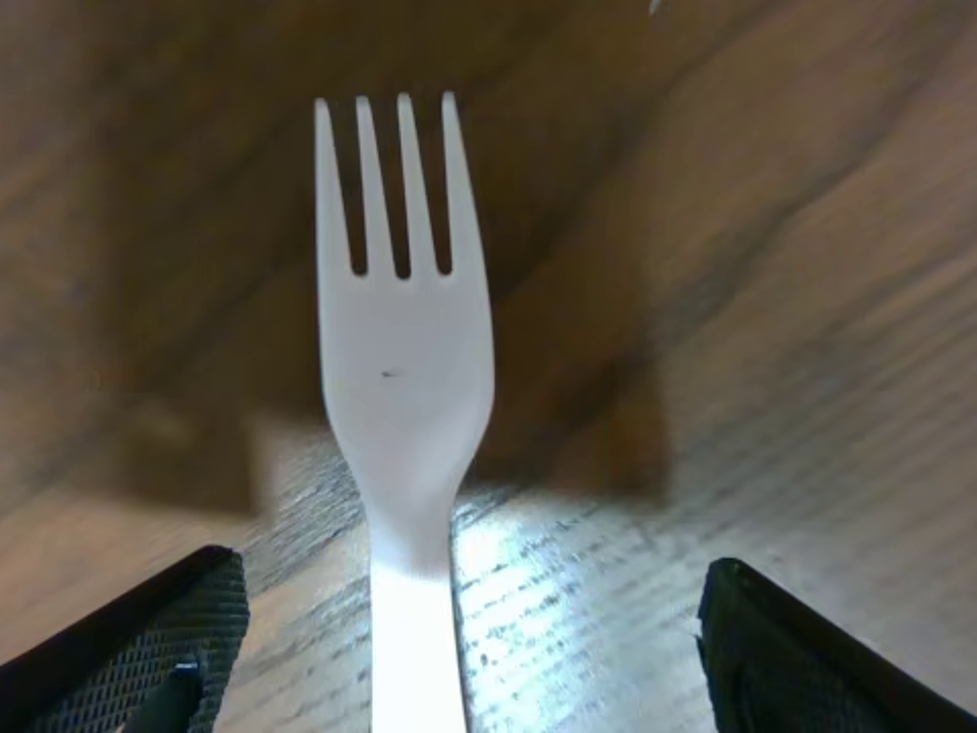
Operator: If y coordinates were measured upward from the bottom edge of the photo, which of the white handle located at (418, 703) or the fork located at (404, 326) would have the smaller y?
Robot: the white handle
Operator: After rotating the image 180 degrees, would the white handle located at (418, 703) be shown higher than the fork located at (404, 326)?
Robot: yes
